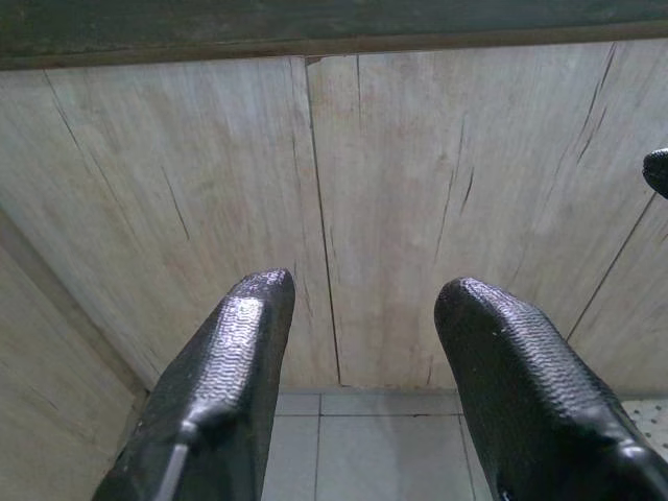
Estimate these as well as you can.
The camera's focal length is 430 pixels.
Along the camera's viewing axis, the spot at (x=354, y=461) is 81.7 centimeters out.
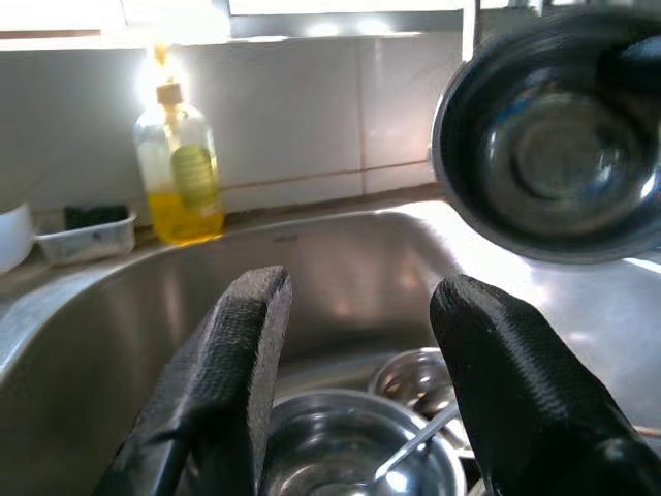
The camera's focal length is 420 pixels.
Along the camera's viewing axis, the spot at (x=396, y=210) is 51.0 centimeters out.
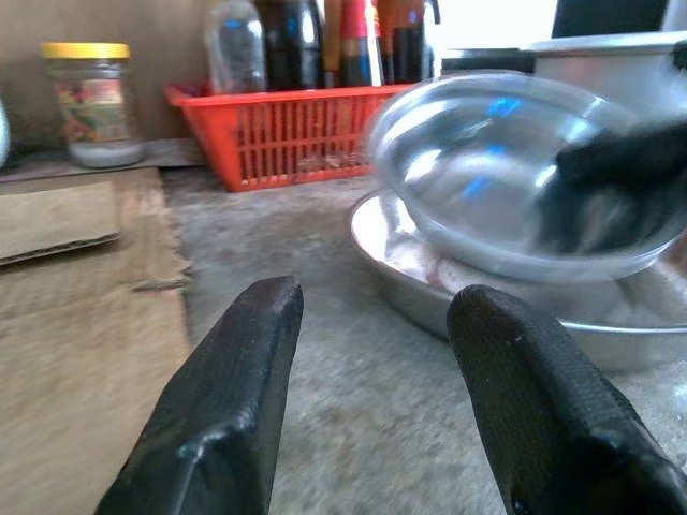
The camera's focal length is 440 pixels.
Along the camera's viewing axis, the spot at (x=159, y=143) is 54.4 centimeters out.
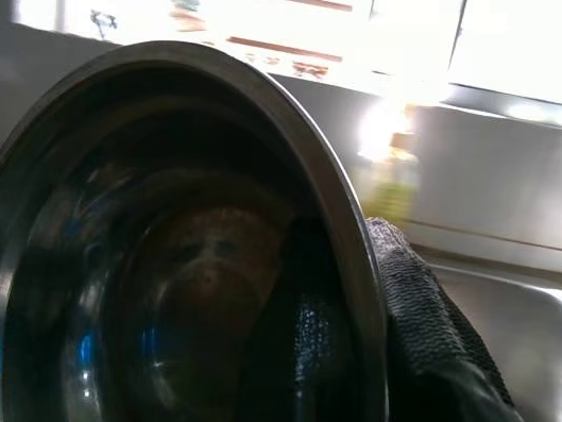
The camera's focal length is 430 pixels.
Along the camera's viewing axis, the spot at (x=156, y=70) is 9.7 centimeters out.
